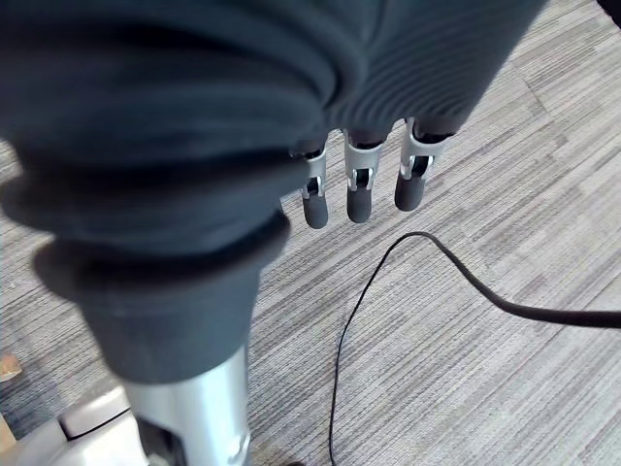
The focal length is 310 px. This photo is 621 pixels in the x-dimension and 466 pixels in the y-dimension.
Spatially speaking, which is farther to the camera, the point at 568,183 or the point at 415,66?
the point at 568,183

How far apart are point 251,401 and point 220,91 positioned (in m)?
0.54

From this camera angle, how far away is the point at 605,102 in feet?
2.38

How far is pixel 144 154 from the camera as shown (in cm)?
5.5

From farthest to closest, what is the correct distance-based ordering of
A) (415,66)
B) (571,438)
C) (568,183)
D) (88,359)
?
1. (568,183)
2. (571,438)
3. (88,359)
4. (415,66)

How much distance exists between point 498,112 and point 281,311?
644mm

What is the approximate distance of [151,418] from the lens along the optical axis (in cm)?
7.9

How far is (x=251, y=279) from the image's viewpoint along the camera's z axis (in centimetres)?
7.4

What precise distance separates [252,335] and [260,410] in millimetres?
120

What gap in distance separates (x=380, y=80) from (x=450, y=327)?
59.7 cm

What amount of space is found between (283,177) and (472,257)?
64.1 cm

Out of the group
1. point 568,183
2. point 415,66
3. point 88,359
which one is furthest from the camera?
point 568,183

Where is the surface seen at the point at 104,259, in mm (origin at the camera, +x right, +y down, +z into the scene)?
(-40, 2, 64)

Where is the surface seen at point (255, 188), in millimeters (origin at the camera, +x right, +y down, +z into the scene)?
(-9, -13, 66)

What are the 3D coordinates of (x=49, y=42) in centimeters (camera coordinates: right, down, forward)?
(-3.5, -3.0, 4.4)

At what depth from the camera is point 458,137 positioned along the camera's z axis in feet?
2.16

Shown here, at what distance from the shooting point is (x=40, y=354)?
1.558 ft

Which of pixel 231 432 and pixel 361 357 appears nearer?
pixel 231 432

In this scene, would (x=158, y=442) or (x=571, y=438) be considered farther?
(x=571, y=438)

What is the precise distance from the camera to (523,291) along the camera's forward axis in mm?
601

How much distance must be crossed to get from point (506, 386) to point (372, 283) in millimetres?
304

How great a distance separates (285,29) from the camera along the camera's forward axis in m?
0.05

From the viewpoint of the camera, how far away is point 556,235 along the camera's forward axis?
63.2 centimetres
